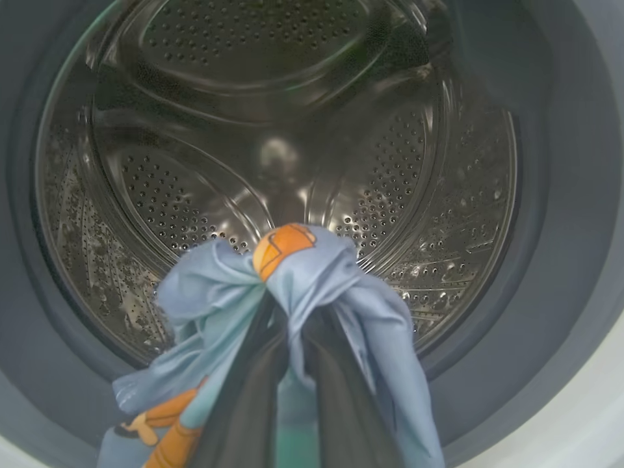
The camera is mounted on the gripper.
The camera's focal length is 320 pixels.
What is the depth separation between the spot at column 13, row 282 and the spot at column 185, row 150, the farther of the two?
A. 46.4cm
B. 29.7cm
C. 72.7cm
D. 19.0cm
B
what is distance of the spot at column 457, row 123 to the camera
A. 22.3cm
B. 15.6cm
C. 45.5cm
D. 31.9cm
C
i need the depth for the spot at column 201, row 119
A. 85.8cm
B. 21.2cm
C. 172.9cm
D. 42.6cm
D
Distance, the spot at column 347, row 156 to the spot at column 13, row 282?
A. 41.0cm
B. 25.0cm
A
Distance to the spot at column 347, row 156 exceeds distance to the spot at column 72, row 61 by how much?
A. 32.4cm
B. 8.3cm
C. 4.2cm
D. 16.4cm
A
How far is the spot at column 185, row 150 to the spot at column 201, row 119?
A. 2.6cm
B. 1.4cm
C. 0.7cm
D. 5.0cm
D
Distance of the spot at column 539, row 201 from the lens?
A. 35.0cm
B. 19.4cm
B
